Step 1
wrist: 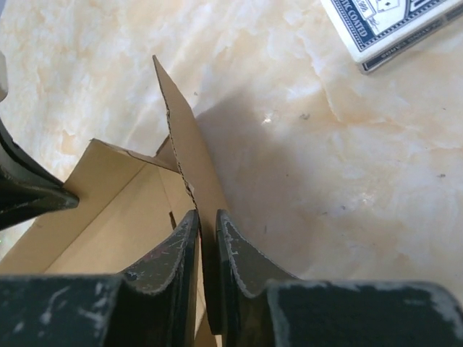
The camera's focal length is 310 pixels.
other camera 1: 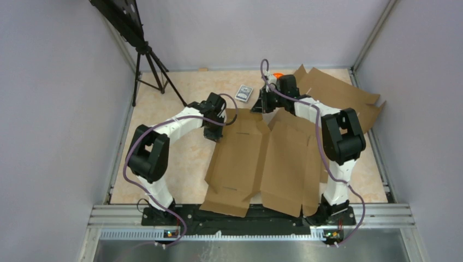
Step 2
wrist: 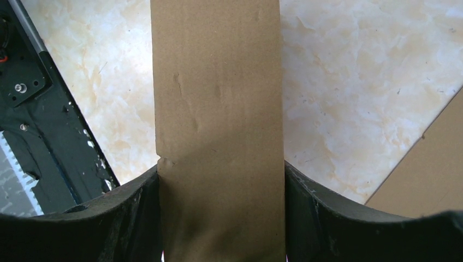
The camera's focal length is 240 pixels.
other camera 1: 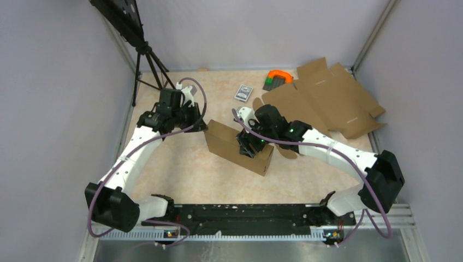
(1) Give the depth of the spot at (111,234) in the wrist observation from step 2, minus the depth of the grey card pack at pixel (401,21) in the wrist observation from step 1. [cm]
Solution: -10.7 cm.
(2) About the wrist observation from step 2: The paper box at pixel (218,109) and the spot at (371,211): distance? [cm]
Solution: 7.1 cm.
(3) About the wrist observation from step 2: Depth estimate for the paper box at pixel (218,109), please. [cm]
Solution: 10.8 cm.
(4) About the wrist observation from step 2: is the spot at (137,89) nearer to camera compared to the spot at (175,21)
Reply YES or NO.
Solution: NO.
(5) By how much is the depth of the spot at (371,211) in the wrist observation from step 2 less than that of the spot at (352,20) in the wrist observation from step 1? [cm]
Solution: 11.4 cm.
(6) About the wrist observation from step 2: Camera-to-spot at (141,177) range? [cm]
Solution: 10.8 cm.
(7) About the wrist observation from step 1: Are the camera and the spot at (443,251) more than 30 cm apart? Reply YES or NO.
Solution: NO.
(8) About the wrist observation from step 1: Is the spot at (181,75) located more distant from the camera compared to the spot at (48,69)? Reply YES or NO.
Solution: NO.
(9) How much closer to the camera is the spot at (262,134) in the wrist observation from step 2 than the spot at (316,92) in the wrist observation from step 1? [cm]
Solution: 10.7 cm.
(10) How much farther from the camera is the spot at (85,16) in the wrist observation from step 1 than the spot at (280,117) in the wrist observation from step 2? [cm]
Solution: 26.4 cm.
